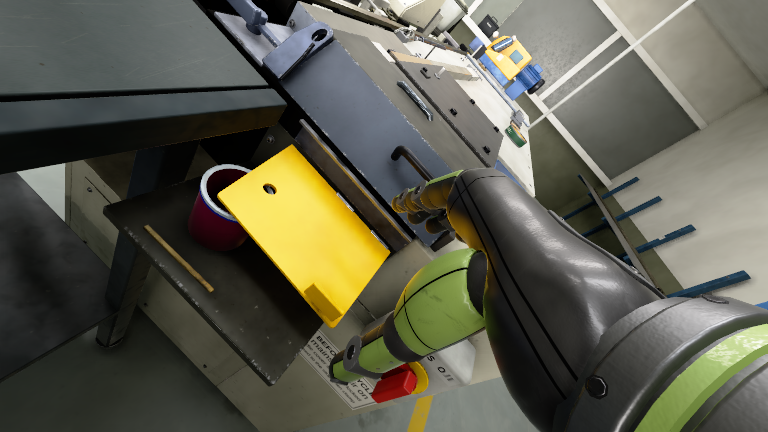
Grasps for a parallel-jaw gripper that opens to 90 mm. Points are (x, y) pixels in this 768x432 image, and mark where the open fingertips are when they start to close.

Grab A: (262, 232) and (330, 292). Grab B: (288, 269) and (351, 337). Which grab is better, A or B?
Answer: B

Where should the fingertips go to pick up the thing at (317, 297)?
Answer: [[305, 324], [331, 285]]

